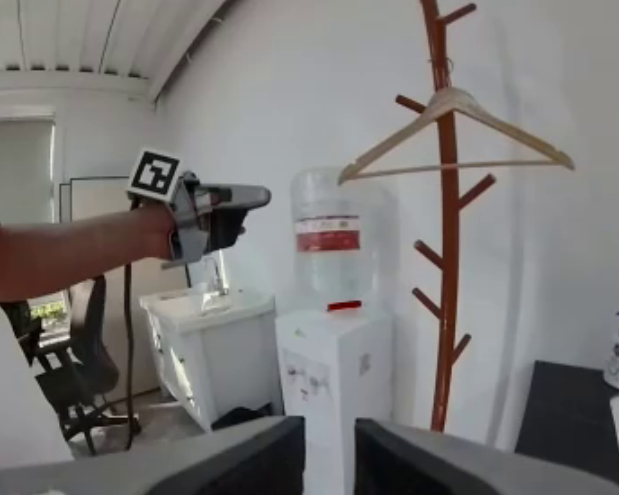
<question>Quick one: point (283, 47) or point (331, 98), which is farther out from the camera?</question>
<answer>Point (283, 47)</answer>
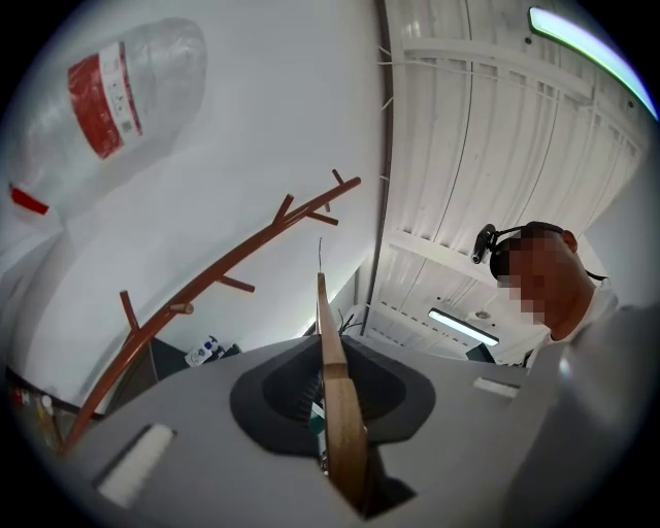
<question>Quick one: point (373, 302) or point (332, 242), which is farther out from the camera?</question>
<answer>Point (373, 302)</answer>
